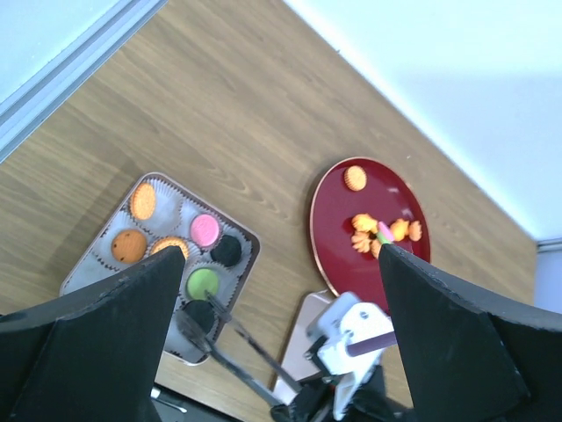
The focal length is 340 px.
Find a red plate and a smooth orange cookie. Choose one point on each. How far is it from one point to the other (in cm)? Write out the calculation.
Red plate: pixel (348, 270), depth ≈ 61.0 cm
Smooth orange cookie: pixel (354, 176), depth ≈ 65.5 cm
Difference in the image plane ≈ 17.3 cm
Depth difference = 65.5 - 61.0 = 4.5 cm
Straight-line distance = √(difference in the image plane² + depth difference²) = √(17.3² + 4.5²) = 17.9 cm
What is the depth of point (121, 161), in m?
0.463
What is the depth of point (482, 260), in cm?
83.0
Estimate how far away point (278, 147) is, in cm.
59.9
